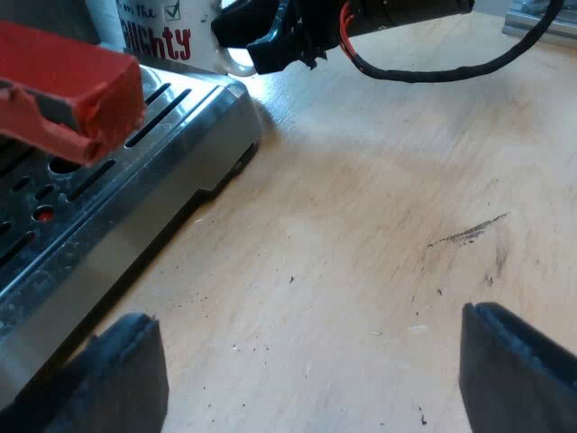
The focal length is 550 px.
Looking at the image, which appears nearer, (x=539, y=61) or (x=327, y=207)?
(x=327, y=207)

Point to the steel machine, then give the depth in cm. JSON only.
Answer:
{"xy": [181, 145], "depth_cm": 31.8}

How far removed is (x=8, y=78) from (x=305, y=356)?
209mm

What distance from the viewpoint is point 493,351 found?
0.101 metres

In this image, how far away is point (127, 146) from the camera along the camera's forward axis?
0.312 meters

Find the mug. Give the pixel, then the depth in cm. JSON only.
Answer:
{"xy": [167, 37], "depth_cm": 40.5}

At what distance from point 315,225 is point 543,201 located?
0.499ft

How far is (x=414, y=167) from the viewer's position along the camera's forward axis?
0.389m

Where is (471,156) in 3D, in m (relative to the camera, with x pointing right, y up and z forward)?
(0.127, 0.053, 0.397)

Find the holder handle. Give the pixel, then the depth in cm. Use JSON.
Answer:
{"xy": [73, 90], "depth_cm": 10.5}

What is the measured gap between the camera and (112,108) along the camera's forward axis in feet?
0.358

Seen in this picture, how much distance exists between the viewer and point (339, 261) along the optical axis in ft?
1.078

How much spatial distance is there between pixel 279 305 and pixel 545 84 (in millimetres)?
317

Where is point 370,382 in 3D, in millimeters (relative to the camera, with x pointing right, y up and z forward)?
(37, -76, 273)

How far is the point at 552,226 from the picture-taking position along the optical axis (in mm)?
348

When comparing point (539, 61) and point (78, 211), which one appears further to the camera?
point (539, 61)

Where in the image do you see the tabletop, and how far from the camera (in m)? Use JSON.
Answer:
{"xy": [388, 207], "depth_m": 0.361}

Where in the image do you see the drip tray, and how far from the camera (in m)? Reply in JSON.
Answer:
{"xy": [136, 180], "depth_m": 0.294}

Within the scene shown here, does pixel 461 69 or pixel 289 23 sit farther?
pixel 461 69

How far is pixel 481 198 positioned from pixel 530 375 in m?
0.296

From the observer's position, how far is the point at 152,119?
32.8cm

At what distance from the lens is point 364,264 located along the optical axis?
32.6 centimetres
